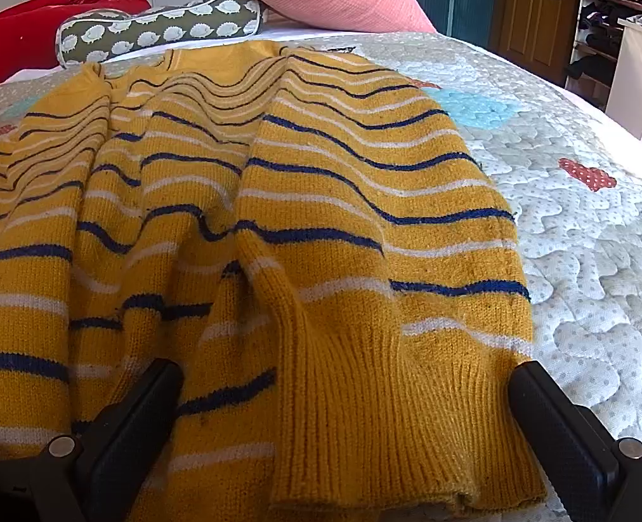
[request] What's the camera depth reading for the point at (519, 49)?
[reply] About 231.2 centimeters.
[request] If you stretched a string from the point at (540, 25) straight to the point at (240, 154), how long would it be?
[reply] About 282.6 centimeters.
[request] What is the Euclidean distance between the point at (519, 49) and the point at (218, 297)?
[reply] About 308.8 centimeters.
